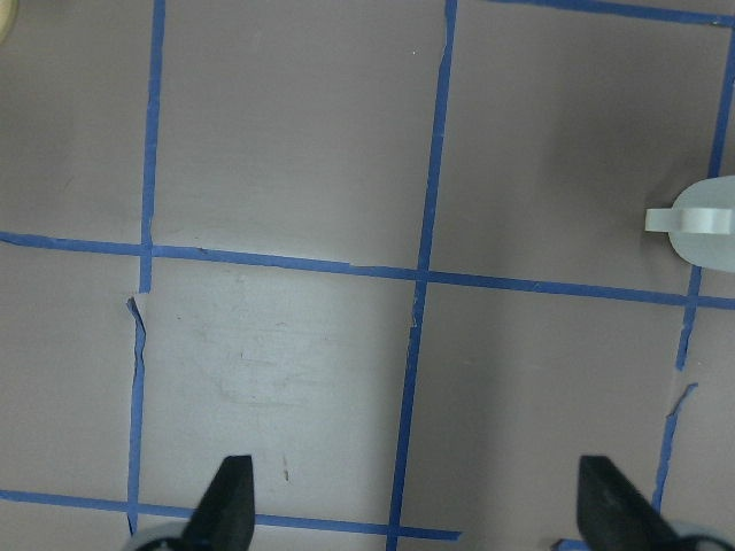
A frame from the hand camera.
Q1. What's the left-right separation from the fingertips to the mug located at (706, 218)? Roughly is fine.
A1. Best guess: 22 centimetres right.

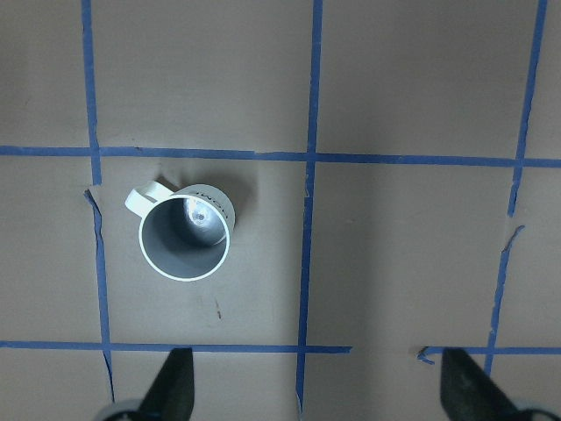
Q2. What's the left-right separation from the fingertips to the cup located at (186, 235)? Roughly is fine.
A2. Best guess: 13 centimetres left.

